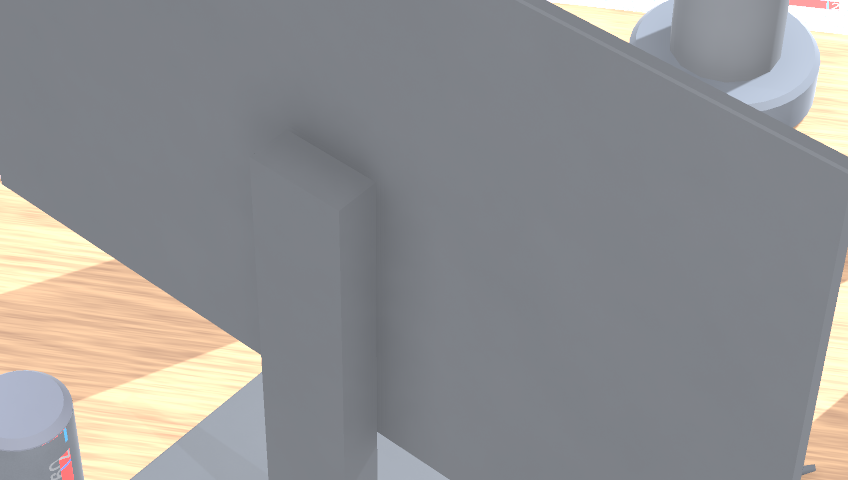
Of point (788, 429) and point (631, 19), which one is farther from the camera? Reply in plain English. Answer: Given point (631, 19) and point (788, 429), the farther one from the lens is point (631, 19).
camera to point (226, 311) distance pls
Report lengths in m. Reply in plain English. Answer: The camera sees point (226, 311) at a depth of 1.17 meters.
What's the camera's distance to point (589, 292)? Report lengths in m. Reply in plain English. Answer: The camera sees point (589, 292) at a depth of 0.95 meters.
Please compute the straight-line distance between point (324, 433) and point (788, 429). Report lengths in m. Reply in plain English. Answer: The distance separating point (324, 433) and point (788, 429) is roughly 0.29 meters.
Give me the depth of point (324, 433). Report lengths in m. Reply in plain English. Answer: The distance between the camera and point (324, 433) comes out to 1.11 meters.
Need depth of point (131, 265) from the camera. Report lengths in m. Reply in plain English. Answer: Measured from the camera, point (131, 265) is 1.21 meters away.
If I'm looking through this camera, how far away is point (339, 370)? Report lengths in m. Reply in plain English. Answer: Point (339, 370) has a depth from the camera of 1.07 meters.
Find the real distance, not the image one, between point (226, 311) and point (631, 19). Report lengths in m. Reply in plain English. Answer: Point (631, 19) lies at a distance from point (226, 311) of about 0.49 meters.
